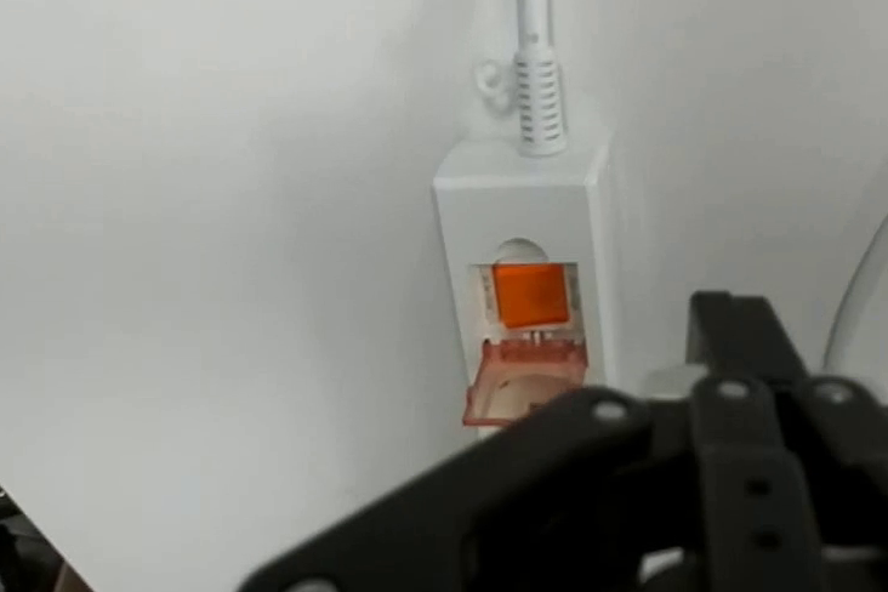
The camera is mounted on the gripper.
Query: What's the orange switch at pixel (528, 284)'s width in centimeters? Reply in plain English.
Result: The real width of the orange switch at pixel (528, 284) is roughly 2.1 centimetres.
Query: The orange switch at pixel (528, 284) is how far from the camera in centimeters? Reply in plain English.
Result: The distance between the lens and the orange switch at pixel (528, 284) is 25.3 centimetres.
